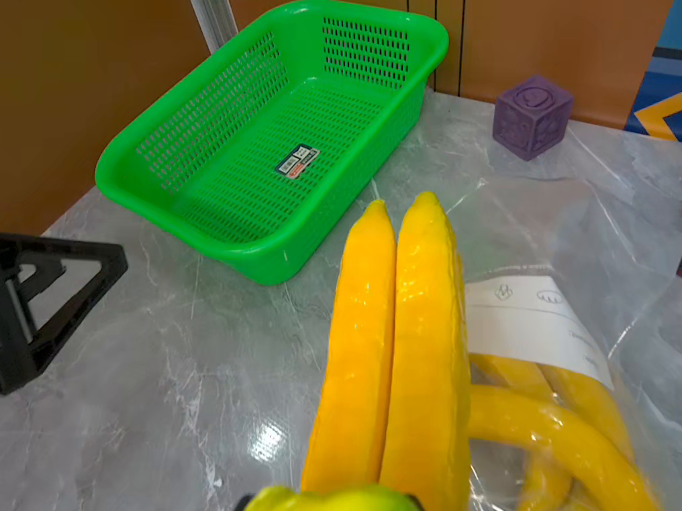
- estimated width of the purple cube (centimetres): 8.3
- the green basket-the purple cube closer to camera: purple cube
